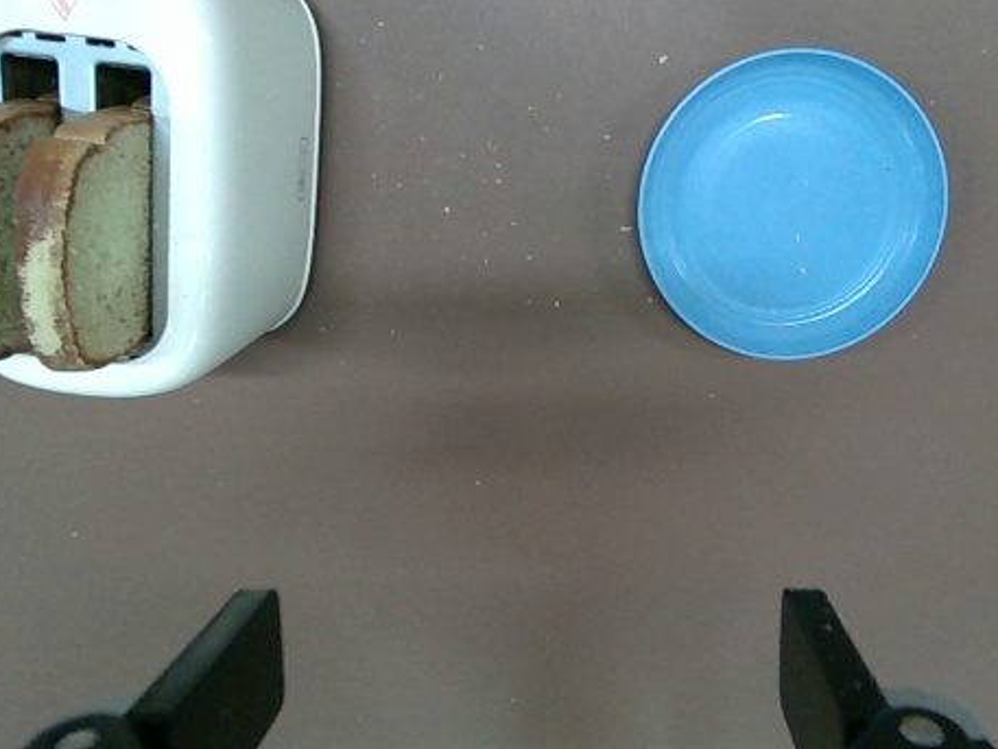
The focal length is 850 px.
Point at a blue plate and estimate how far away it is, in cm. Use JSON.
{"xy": [791, 199], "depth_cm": 55.2}
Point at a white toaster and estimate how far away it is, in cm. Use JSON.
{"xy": [234, 123], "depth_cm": 40.0}
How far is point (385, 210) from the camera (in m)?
0.55
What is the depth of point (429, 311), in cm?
56.8
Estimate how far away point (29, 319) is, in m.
0.33
